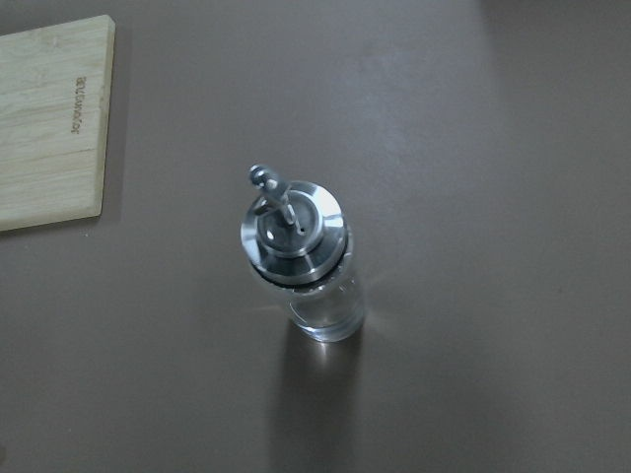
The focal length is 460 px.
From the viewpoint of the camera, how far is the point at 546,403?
32.9cm

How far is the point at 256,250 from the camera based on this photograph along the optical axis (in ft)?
0.756

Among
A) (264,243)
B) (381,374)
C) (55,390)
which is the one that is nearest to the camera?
(264,243)

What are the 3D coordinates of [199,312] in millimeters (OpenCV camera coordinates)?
(-99, 66, 384)

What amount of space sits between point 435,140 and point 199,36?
0.279 meters

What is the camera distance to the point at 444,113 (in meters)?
0.424

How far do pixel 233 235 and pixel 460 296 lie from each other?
20.0 centimetres

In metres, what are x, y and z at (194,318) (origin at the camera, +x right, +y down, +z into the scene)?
(-0.102, 0.070, 0.383)

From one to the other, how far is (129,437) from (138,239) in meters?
0.166

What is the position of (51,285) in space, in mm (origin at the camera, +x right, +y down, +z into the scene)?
(-239, 45, 411)

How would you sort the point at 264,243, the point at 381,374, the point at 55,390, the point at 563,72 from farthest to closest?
the point at 563,72 > the point at 55,390 > the point at 381,374 > the point at 264,243

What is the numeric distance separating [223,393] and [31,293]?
20.5 centimetres

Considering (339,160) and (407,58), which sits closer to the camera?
(339,160)

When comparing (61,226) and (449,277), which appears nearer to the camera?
(449,277)

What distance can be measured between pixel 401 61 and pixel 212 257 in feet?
0.867

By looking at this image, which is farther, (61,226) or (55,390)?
(61,226)

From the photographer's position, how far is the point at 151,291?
0.397m

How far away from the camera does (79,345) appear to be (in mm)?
387

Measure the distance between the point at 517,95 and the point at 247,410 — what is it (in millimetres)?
363

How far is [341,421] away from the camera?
34.1 centimetres

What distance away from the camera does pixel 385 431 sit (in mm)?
335

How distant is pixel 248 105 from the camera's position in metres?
0.454

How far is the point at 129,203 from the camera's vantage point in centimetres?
43.1
